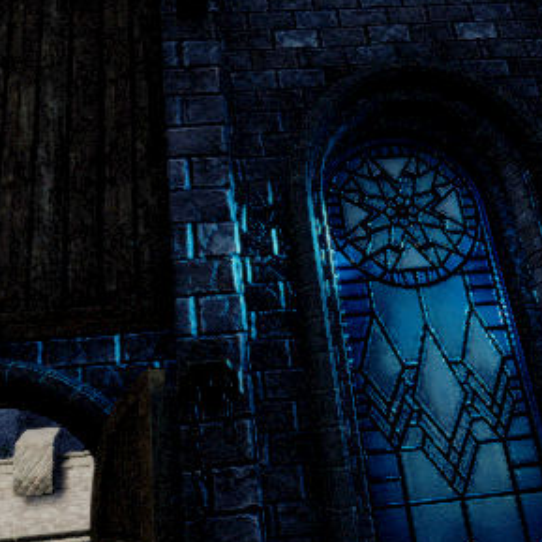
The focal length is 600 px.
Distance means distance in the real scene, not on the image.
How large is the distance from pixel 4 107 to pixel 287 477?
313 cm

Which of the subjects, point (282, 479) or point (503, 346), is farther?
point (503, 346)

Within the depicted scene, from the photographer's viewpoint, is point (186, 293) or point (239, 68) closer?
point (186, 293)

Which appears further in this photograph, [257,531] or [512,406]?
[512,406]

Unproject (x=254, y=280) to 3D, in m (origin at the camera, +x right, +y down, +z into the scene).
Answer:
(-0.11, 0.05, 3.87)

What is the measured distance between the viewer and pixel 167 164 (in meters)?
4.01

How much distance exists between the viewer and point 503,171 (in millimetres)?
4340

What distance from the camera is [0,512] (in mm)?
22223

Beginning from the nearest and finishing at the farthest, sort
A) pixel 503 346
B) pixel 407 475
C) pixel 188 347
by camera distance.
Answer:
pixel 188 347, pixel 407 475, pixel 503 346

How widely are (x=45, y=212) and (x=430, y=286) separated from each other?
107 inches

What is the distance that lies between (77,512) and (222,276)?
70.9ft

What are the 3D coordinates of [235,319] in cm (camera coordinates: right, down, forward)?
(-22, 28, 371)

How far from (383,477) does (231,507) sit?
1.09m

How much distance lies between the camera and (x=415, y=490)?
13.1 feet

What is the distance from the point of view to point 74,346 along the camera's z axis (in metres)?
3.75

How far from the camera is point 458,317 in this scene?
4.34 metres

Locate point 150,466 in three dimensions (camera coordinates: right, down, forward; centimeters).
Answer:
(-56, 90, 290)

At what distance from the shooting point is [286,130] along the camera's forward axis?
420 cm

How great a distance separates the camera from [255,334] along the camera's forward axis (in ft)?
12.4

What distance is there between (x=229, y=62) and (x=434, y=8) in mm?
1732

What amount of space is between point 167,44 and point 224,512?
3.13 metres

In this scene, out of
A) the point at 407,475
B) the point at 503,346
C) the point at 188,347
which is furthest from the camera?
the point at 503,346

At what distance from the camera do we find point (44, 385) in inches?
139
